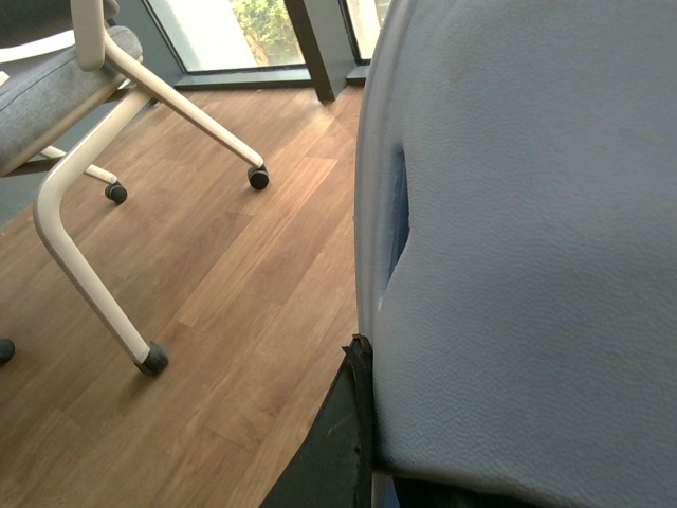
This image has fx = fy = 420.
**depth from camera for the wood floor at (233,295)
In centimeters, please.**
86.0 centimeters

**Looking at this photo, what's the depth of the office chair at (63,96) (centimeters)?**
60.0 centimeters

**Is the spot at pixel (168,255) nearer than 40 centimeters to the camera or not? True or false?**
false

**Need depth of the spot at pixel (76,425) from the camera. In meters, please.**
0.773 meters

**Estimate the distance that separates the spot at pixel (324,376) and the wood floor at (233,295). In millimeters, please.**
287 millimeters

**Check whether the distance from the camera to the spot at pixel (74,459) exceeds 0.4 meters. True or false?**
true

